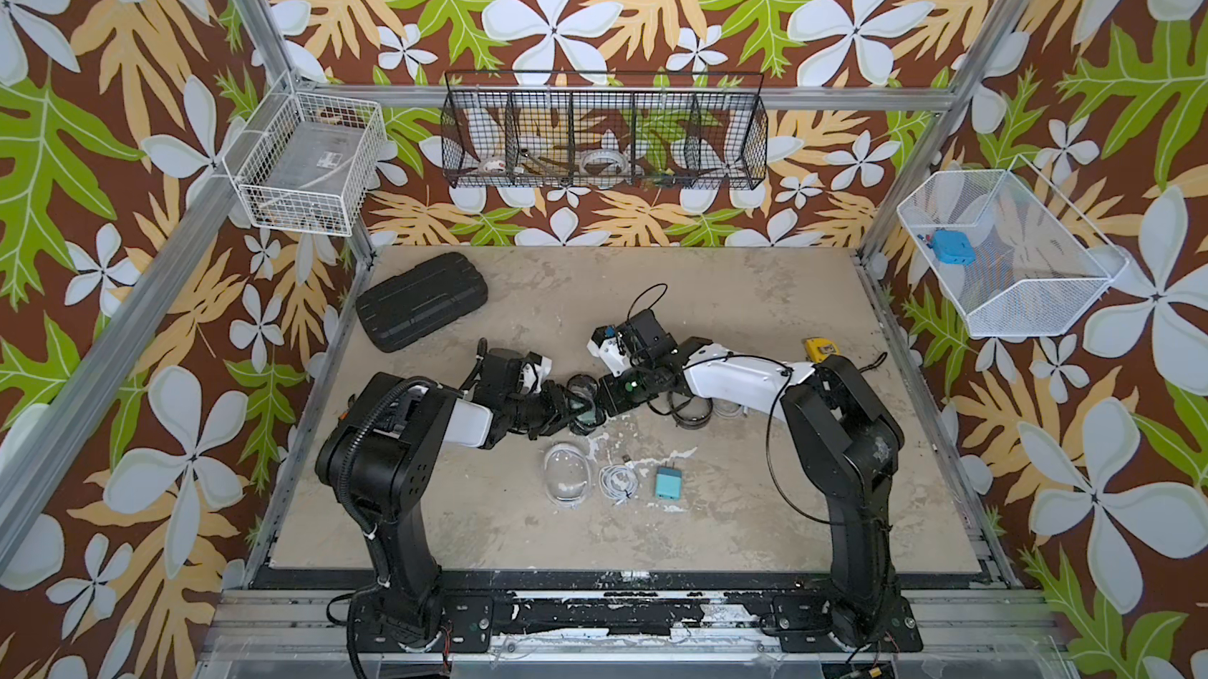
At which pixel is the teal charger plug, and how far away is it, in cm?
(669, 482), 87.3 cm
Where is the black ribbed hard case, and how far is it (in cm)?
(449, 285), 109.8 cm
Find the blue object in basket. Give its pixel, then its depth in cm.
(949, 246), 87.2 cm
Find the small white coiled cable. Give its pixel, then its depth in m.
(620, 482), 0.891 m
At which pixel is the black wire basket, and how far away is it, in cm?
(576, 130), 99.8 cm
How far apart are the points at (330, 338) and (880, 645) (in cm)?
112.0
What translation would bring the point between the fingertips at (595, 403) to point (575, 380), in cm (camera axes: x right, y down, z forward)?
-3.7, -3.9, 1.2
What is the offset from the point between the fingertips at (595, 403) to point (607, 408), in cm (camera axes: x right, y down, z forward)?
1.9, -0.9, -9.6
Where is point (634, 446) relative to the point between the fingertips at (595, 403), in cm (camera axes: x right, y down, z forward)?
7.0, 7.4, -1.8
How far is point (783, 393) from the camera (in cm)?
55.0
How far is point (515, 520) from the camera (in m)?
0.856
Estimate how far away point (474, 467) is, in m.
0.909
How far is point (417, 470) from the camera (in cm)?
51.2
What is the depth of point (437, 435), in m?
0.544
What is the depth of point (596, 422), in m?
0.944
